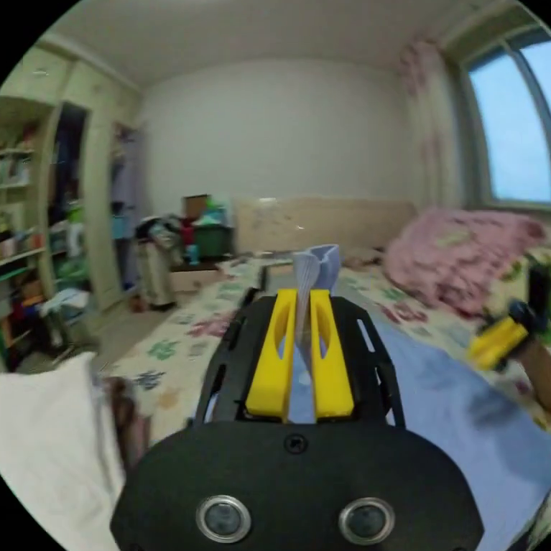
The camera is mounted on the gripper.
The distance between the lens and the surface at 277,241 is 7.3 ft.
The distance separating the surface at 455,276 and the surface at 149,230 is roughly 8.3 ft.
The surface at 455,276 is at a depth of 2.3 ft.
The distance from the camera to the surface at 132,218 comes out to 7.8 ft.
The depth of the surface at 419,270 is 3.0 ft.
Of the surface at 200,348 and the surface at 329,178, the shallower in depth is the surface at 200,348.
